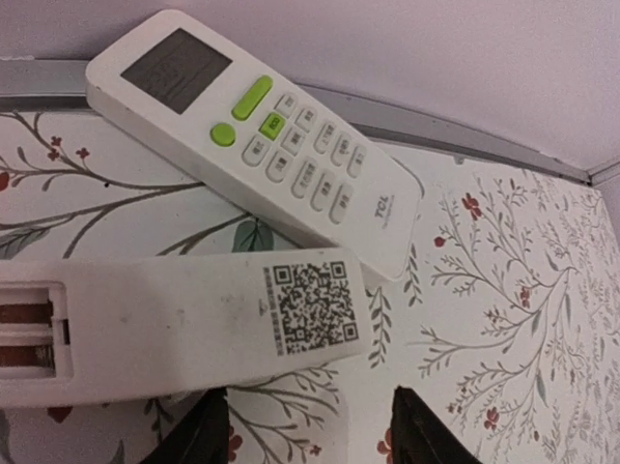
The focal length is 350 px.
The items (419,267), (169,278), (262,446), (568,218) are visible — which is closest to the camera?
(169,278)

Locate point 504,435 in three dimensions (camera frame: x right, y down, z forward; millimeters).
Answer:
(110, 116, 158)

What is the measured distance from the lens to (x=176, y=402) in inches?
3.60

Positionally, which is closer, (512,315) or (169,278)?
(169,278)

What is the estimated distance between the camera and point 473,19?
0.148 meters

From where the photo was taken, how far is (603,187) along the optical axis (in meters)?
0.514

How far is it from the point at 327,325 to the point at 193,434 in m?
0.047

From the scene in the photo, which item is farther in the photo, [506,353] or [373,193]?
[506,353]

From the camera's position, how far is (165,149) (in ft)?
0.359

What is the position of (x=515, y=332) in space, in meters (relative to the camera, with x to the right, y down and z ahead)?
(0.128, 0.063, 0.189)

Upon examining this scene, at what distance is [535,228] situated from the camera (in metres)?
0.249

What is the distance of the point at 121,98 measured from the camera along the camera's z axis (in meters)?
0.096

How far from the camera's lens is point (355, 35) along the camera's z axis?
154mm

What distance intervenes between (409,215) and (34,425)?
15.4 cm

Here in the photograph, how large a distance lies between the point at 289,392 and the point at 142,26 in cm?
14.2

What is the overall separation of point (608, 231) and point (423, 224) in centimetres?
48.9

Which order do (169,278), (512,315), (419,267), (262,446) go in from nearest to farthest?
1. (169,278)
2. (262,446)
3. (419,267)
4. (512,315)

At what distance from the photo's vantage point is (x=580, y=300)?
0.268 metres

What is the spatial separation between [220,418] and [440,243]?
0.445 feet

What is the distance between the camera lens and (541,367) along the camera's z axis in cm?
19.6

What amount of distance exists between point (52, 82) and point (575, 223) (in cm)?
46.2

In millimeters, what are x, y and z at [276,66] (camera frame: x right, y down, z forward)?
(-17, -84, 166)

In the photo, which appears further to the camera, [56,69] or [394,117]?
[394,117]
